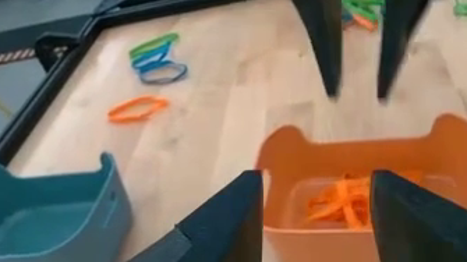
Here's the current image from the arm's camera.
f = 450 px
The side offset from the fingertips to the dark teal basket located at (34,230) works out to 9.1 inches to the left.
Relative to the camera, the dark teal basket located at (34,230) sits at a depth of 16.0 inches.
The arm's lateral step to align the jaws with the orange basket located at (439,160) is 4.3 inches to the right.
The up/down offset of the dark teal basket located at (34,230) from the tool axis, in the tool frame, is 7.0 inches down.
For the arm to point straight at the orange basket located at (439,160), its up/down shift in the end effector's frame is 3.5 inches down.
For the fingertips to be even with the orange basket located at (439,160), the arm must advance 8.3 inches.
